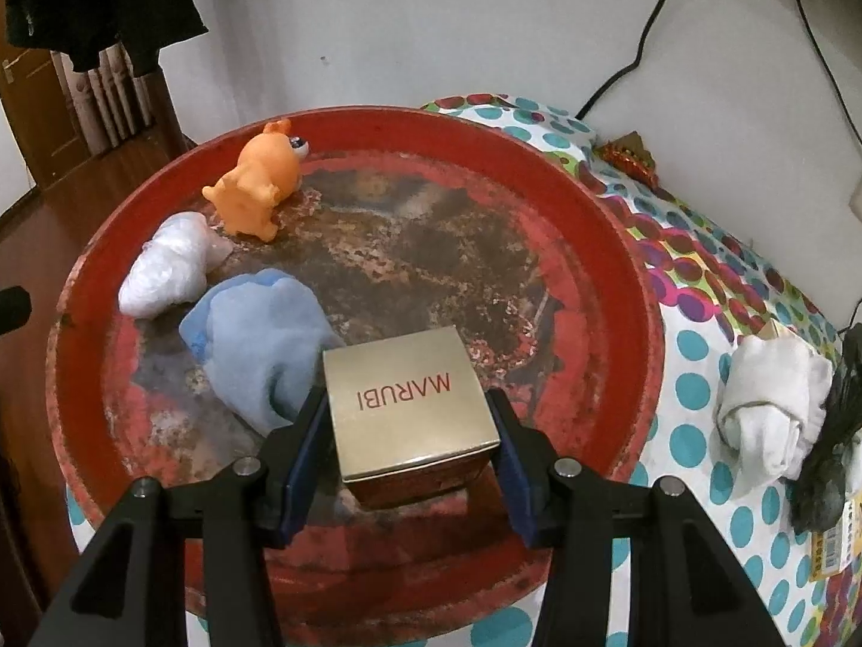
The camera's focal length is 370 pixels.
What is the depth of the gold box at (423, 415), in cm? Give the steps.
Actual size: about 4.3 cm
Edges: (334, 433), (487, 403)
Size in the image = sqrt((487 - 334)^2 + (433 - 403)^2) = 156 px
Depth = focal length * actual size / size in the image = 370 * 4.3 / 156 = 10.2 cm
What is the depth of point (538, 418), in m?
0.152
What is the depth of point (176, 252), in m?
0.164
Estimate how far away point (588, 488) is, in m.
0.065
